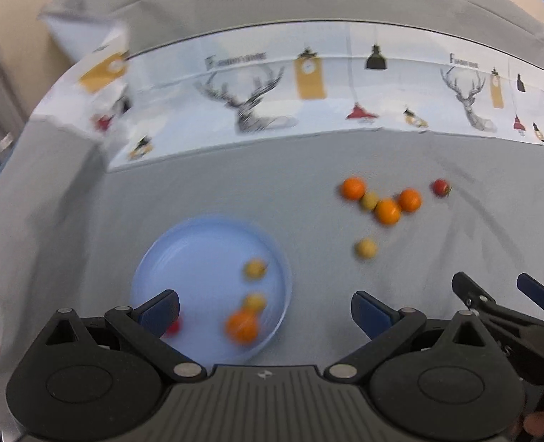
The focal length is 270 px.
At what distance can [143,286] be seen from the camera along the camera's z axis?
0.31m

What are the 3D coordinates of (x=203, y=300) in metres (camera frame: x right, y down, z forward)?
(-0.085, 0.098, 0.310)

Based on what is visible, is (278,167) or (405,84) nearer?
(278,167)

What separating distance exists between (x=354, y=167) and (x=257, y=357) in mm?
342

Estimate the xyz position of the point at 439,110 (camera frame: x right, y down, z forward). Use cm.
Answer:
(43.4, -28.9, 54.2)

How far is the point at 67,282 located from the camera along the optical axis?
0.29 m

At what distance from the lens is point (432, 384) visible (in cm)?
4.7

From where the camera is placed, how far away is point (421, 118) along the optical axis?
0.53 meters

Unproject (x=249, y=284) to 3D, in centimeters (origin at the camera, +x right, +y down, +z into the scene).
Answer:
(-2.7, 7.8, 31.8)

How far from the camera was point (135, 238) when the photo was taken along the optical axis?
0.37 m

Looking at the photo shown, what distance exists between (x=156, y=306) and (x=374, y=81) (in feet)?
2.10

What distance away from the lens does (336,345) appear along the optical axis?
0.28 metres

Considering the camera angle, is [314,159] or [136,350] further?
[314,159]

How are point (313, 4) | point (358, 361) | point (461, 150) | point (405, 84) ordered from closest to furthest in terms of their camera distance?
point (358, 361)
point (313, 4)
point (461, 150)
point (405, 84)

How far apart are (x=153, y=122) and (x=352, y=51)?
48.5 cm

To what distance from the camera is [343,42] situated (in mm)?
477

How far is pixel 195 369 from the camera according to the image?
5.9 cm

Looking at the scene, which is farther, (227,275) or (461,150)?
(461,150)

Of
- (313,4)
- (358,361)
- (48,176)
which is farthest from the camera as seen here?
(313,4)

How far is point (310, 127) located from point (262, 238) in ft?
0.93

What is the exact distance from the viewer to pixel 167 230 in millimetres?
376

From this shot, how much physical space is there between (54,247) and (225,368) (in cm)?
36.1

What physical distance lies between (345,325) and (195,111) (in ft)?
1.71
